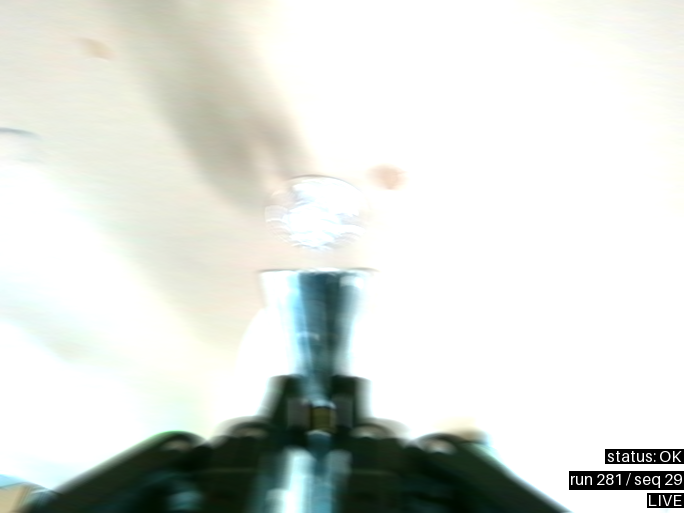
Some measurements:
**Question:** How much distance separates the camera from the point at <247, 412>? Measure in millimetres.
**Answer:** Depth: 247 millimeters.

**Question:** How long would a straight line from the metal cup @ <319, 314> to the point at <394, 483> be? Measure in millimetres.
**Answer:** Close to 54 millimeters.

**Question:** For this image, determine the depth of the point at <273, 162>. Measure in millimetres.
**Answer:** The camera is 304 millimeters from the point at <273, 162>.

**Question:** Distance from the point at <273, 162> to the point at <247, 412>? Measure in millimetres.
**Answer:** About 172 millimeters apart.

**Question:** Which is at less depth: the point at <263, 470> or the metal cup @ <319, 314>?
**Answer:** The point at <263, 470>, I think.

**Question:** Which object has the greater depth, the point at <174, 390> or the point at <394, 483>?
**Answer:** I'd go with the point at <174, 390>.

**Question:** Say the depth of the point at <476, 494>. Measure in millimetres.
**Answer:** It's roughly 92 millimeters from the lens.

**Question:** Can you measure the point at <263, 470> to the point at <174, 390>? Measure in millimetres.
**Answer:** Roughly 475 millimeters in a straight line.

